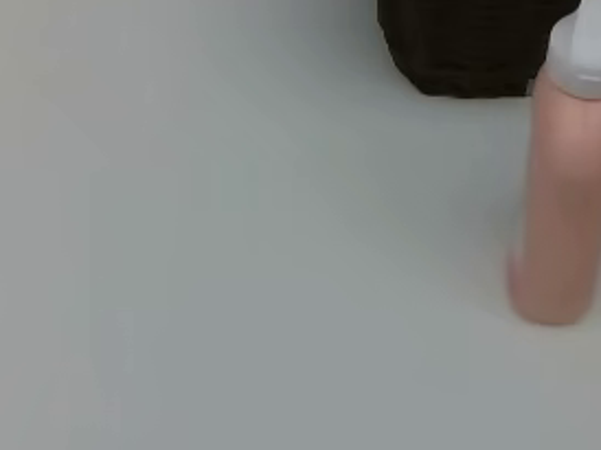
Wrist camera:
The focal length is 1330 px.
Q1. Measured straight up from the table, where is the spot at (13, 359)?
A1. Measured up from the table, the spot at (13, 359) is at 0.0cm.

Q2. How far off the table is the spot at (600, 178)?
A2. Relative to the table, the height of the spot at (600, 178) is 7.2cm.

